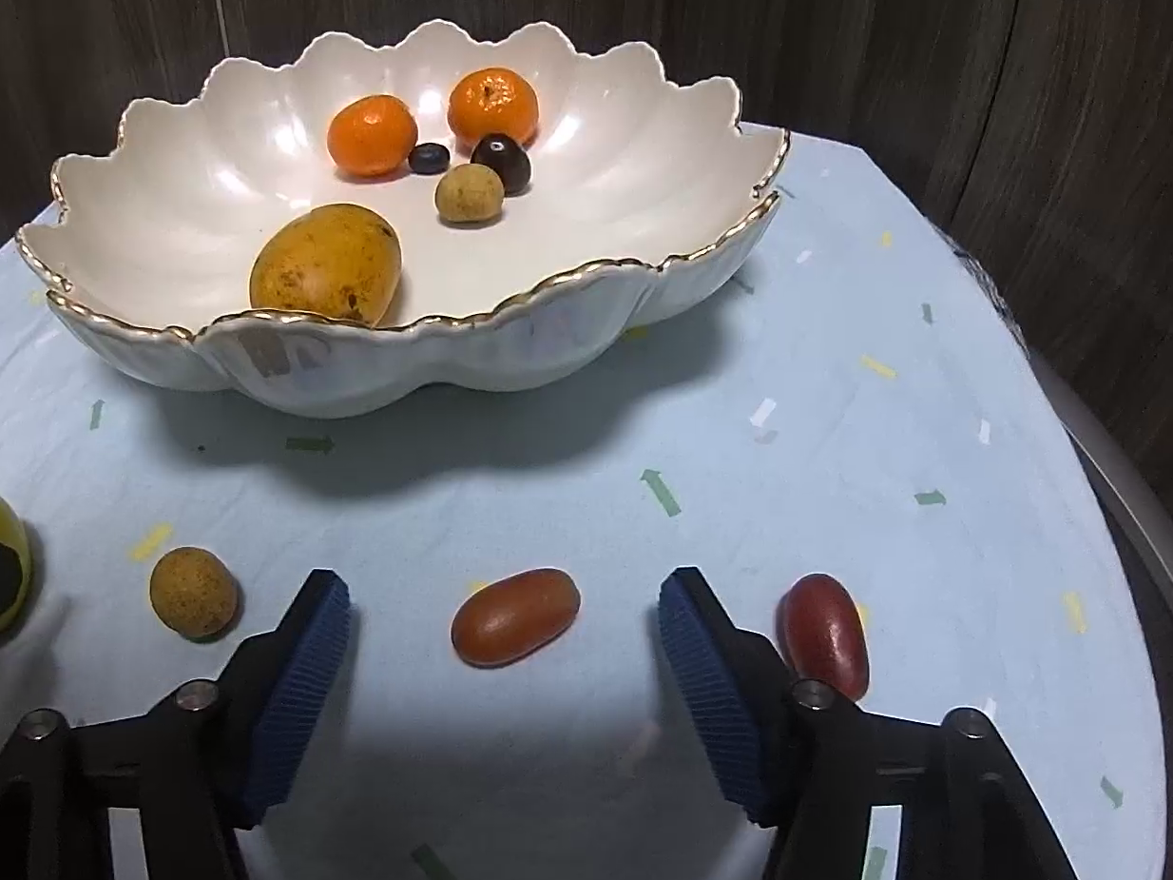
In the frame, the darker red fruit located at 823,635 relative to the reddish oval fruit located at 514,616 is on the right.
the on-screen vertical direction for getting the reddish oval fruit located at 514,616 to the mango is up
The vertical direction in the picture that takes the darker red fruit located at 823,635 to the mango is up.
